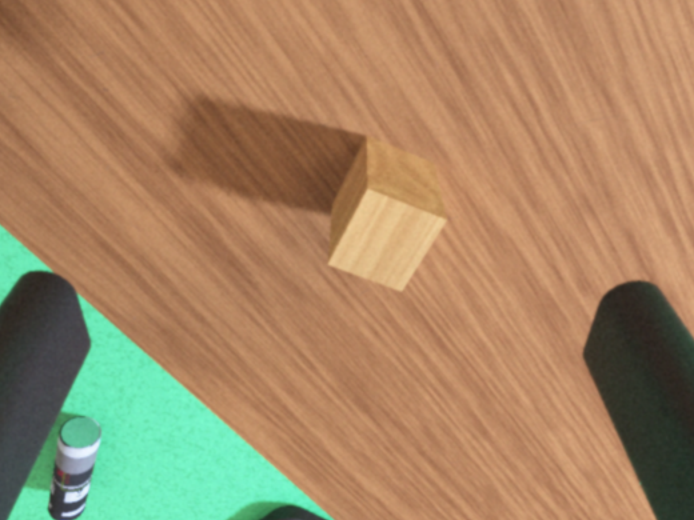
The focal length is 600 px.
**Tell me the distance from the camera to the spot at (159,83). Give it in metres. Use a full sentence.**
The estimated depth of the spot at (159,83) from the camera is 0.147 m.

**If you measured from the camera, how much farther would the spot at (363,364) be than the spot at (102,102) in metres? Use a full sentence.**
The spot at (363,364) sits deeper in the scene than the spot at (102,102), by 0.053 m.

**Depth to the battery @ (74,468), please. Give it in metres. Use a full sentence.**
Along the camera's viewing axis, the battery @ (74,468) is 0.218 m out.

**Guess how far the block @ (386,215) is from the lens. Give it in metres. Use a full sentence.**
The camera sees the block @ (386,215) at a depth of 0.135 m.

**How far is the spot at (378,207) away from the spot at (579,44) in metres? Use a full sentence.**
From the spot at (378,207) to the spot at (579,44) it is 0.061 m.

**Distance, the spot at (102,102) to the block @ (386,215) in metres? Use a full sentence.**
The distance of the spot at (102,102) from the block @ (386,215) is about 0.079 m.

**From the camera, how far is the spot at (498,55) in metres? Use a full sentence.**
The camera is separated from the spot at (498,55) by 0.142 m.

